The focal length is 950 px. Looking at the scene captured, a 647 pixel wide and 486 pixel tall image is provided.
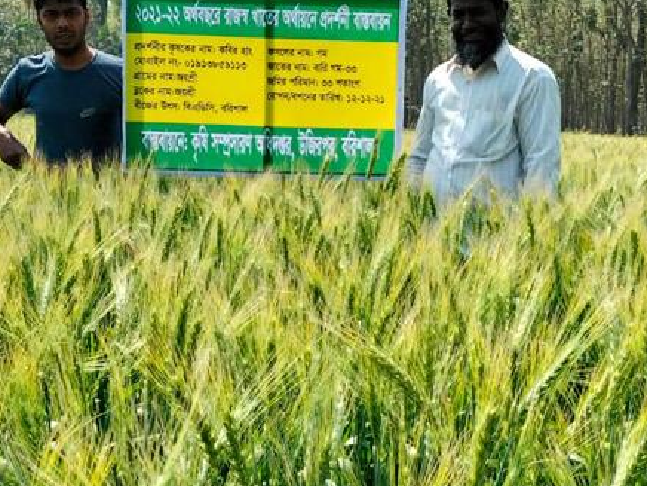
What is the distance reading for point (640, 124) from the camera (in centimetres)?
4395

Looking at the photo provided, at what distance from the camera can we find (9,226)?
6.85 feet

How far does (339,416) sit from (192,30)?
343 centimetres

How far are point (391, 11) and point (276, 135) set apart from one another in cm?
76

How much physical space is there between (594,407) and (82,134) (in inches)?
135

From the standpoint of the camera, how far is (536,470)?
103cm

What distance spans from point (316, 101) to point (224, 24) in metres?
0.53

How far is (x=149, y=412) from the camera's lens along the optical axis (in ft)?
3.99

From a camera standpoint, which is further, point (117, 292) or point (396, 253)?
point (396, 253)

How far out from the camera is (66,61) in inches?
163

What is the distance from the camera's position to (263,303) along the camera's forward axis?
143cm

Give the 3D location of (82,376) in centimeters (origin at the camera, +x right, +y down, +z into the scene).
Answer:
(-31, 17, 124)

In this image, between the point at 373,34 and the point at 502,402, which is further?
the point at 373,34

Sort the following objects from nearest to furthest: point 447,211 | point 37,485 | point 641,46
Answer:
point 37,485
point 447,211
point 641,46

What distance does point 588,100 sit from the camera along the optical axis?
154ft

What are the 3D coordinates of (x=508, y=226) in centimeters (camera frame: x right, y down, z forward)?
(39, -4, 202)

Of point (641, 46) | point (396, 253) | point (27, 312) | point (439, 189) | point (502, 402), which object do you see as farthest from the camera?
point (641, 46)

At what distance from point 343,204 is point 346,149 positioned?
5.96 ft

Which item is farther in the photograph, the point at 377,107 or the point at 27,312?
the point at 377,107

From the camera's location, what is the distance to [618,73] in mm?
46788

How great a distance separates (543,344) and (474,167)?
7.65ft

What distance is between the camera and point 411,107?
39.0m

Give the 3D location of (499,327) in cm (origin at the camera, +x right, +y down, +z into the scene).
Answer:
(26, 13, 142)
